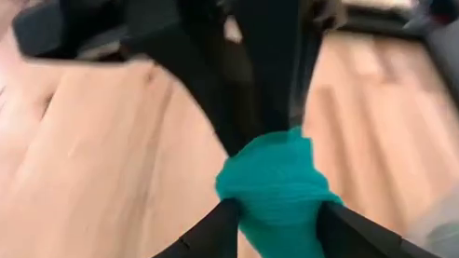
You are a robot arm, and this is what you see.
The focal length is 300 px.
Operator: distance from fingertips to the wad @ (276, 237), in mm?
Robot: 8
